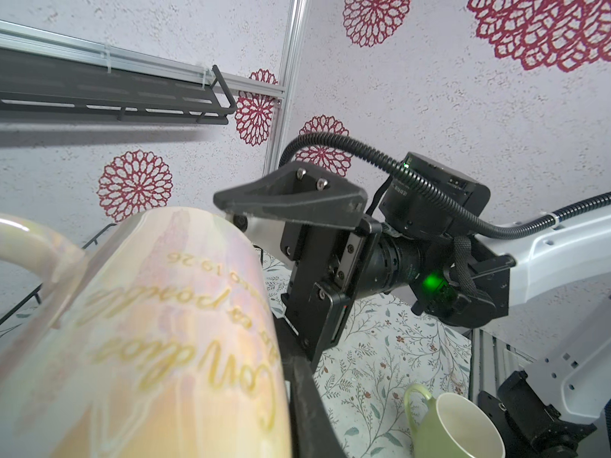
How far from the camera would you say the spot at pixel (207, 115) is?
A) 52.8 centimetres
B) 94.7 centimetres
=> A) 52.8 centimetres
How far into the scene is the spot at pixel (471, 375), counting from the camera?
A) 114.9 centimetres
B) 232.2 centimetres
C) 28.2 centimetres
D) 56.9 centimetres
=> D) 56.9 centimetres
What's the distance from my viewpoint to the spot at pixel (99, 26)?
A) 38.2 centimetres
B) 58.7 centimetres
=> A) 38.2 centimetres
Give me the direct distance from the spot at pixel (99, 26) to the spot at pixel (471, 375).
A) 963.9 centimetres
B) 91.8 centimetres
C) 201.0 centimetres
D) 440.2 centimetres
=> B) 91.8 centimetres
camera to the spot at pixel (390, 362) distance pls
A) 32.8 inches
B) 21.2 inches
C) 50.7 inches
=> B) 21.2 inches
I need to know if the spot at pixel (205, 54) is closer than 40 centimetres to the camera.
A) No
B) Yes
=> A) No
